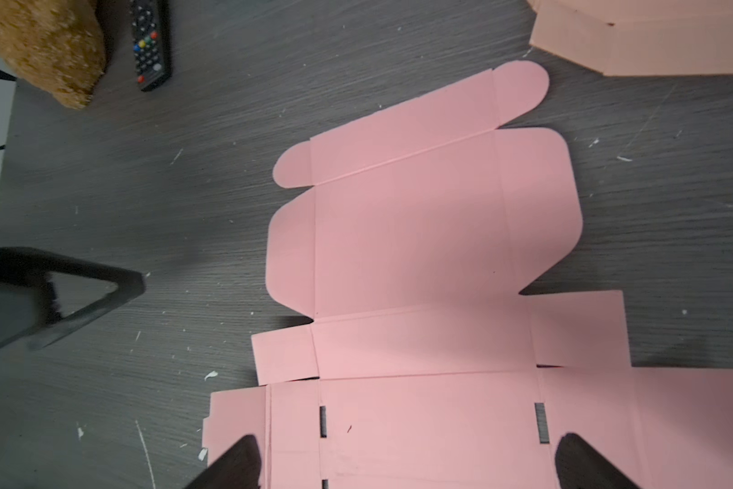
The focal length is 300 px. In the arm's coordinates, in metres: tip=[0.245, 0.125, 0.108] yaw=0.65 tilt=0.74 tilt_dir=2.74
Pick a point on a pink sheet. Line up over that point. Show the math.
Pink sheet: pixel (437, 214)
Where the gripper would land: (474, 390)
Error right in the picture ≈ -0.021 m
Error up in the picture ≈ 0.105 m
Picture right, in the arm's axes = (cos(yaw), sin(yaw)) = (cos(0.65), sin(0.65)) = (0.796, 0.605)
Picture up, in the arm's axes = (-sin(yaw), cos(yaw)) = (-0.605, 0.796)
Move = error right × picture right + error up × picture up = -0.021 × (0.796, 0.605) + 0.105 × (-0.605, 0.796) = (-0.080, 0.071) m
New position = tip + move = (0.245, 0.125) + (-0.080, 0.071) = (0.165, 0.196) m
Length of the move = √((-0.080)² + 0.071²) = 0.107 m
Lined up to begin with (within 0.02 m)? 0.107 ≥ 0.02, so no
